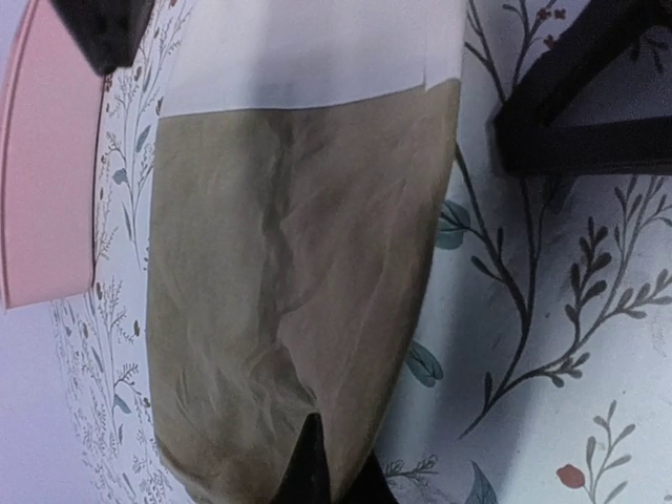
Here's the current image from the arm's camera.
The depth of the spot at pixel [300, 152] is 12.5 cm.
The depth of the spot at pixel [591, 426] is 7.6 cm.
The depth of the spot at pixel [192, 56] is 16.1 cm.
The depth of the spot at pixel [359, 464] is 6.6 cm.
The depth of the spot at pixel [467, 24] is 9.1 cm.
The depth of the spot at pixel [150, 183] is 19.1 cm.
